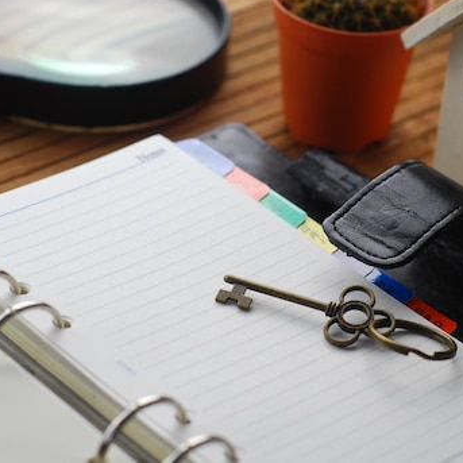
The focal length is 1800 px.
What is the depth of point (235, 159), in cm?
57.3
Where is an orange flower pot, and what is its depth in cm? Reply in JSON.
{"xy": [339, 80], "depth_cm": 58.6}
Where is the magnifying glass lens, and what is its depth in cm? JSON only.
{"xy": [81, 29], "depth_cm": 63.8}
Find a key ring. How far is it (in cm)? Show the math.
Position in the image: (409, 327)
Edge pixels: (370, 324), (455, 350)
Size in pixels = sqrt((455 - 370)**2 + (350 - 324)**2) = 89 px
Real size ~ 2.4 cm
Depth = focal length * real size / size in pixels = 1800 * 2.4 / 89 = 48.5 cm
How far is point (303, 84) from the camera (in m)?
0.594
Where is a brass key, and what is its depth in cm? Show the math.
Position in the image: (340, 317)
Edge pixels: (224, 280), (454, 347)
Size in pixels = sqrt((454 - 224)**2 + (347 - 280)**2) = 240 px
Real size ~ 6.4 cm
Depth = focal length * real size / size in pixels = 1800 * 6.4 / 240 = 48.0 cm
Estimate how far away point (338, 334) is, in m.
0.481
